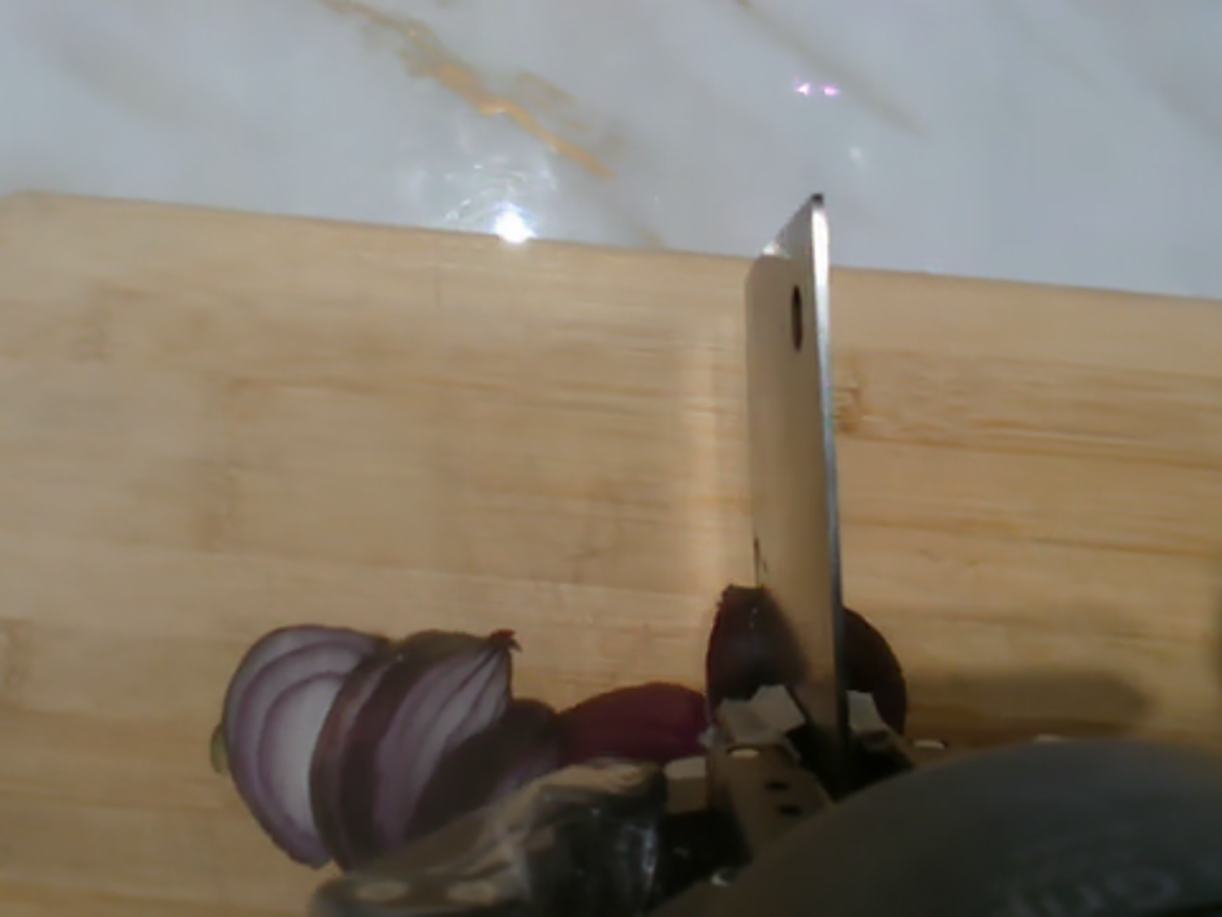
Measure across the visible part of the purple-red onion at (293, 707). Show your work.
Real size ≈ 4.3 cm
Edge pixels: (264, 826), (313, 629)
Size in the image = √((313 - 264)² + (826 - 629)²) = 203 px
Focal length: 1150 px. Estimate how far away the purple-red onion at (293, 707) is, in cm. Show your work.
Distance = focal length × real size / size in the image = 1150 × 4.3 / 203 = 24.4 cm
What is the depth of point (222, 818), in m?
0.26
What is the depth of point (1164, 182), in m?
0.28
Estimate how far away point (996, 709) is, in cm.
26.2
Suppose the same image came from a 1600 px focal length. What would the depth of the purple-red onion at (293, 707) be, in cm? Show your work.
Distance = focal length × real size / size in the image = 1600 × 4.3 / 203 = 33.9 cm
